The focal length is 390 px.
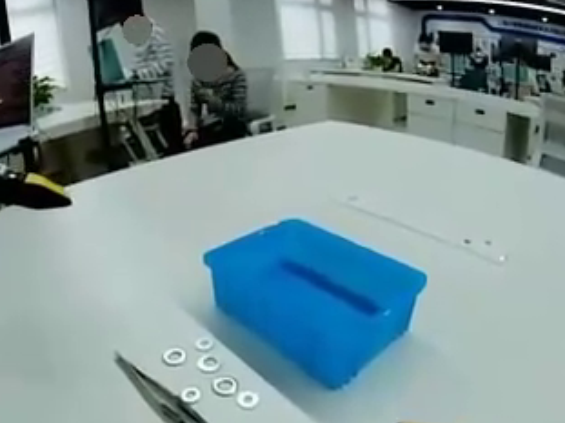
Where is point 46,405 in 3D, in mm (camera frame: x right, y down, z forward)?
(-170, 144, 217)

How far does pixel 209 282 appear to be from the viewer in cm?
38.6

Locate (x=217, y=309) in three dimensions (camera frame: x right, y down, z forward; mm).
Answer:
(-59, 91, 343)

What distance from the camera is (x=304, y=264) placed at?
0.402 metres

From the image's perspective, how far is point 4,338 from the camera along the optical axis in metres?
0.279

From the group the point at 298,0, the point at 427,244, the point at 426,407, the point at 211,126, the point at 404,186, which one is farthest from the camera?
the point at 298,0

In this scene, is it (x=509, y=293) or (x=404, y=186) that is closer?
(x=509, y=293)

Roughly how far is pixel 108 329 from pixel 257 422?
0.167m

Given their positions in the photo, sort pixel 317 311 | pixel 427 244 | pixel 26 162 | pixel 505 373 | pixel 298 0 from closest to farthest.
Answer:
1. pixel 505 373
2. pixel 317 311
3. pixel 427 244
4. pixel 26 162
5. pixel 298 0

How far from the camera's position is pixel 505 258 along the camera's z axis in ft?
1.411

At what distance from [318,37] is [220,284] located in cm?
577.8

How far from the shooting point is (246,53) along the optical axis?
4.012 metres

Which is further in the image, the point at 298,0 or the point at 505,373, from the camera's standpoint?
the point at 298,0

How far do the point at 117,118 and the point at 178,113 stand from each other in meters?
0.543

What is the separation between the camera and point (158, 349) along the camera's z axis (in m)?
0.288

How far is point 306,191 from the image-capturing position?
2.079ft

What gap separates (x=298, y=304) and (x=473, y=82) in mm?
5532

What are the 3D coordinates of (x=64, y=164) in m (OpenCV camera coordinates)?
(-1.736, -0.426, 2.736)

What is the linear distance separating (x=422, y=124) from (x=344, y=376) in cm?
259.3

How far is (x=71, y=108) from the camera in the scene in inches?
102.01

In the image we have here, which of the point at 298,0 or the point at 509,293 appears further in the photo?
the point at 298,0

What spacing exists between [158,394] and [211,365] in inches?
1.92

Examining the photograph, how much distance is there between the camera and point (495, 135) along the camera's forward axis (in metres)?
2.201
